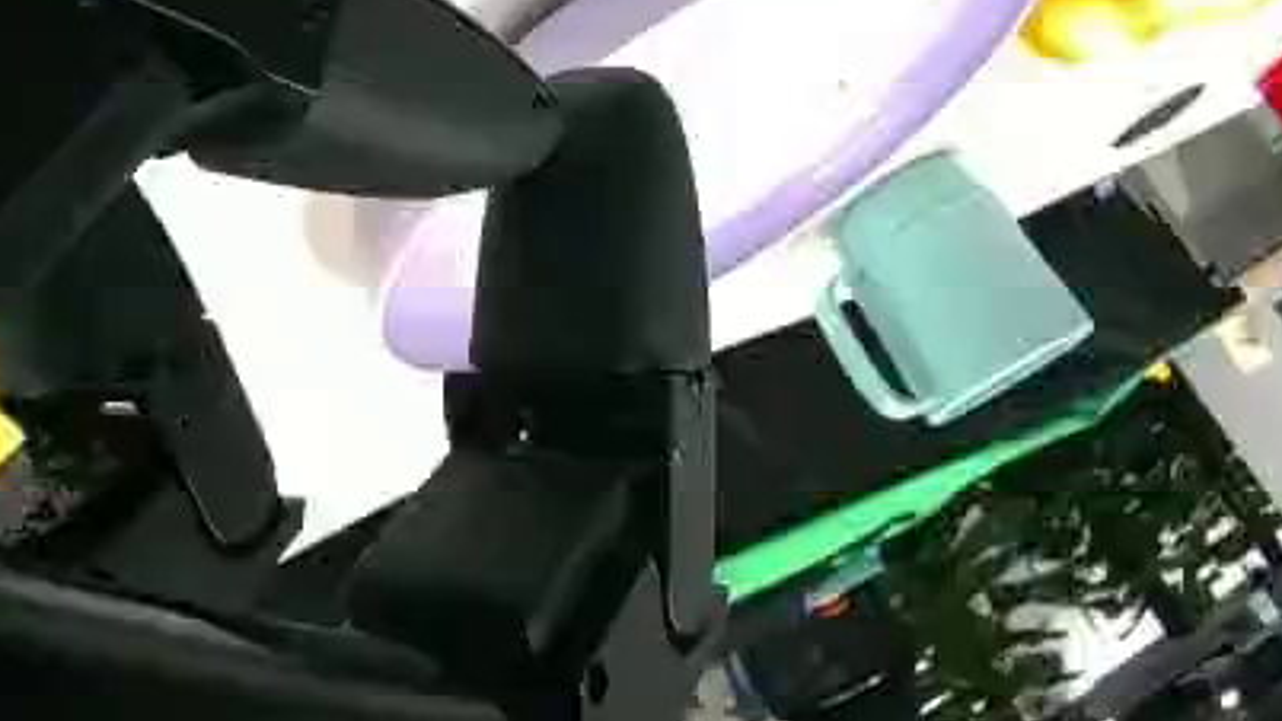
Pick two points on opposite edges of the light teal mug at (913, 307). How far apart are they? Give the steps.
Real size ~ 9.3 cm
Edge pixels: (840, 359), (1023, 231)
Size in the image = sqrt((1023 - 840)**2 + (359 - 231)**2) = 223 px
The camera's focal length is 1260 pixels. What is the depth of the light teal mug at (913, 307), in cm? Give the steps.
Depth = focal length * real size / size in the image = 1260 * 9.3 / 223 = 52.5 cm
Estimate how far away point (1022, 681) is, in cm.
390.6
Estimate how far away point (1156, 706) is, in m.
4.585
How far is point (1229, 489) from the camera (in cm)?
377.0
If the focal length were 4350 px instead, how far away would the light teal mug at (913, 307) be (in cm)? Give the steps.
Depth = focal length * real size / size in the image = 4350 * 9.3 / 223 = 181.4 cm
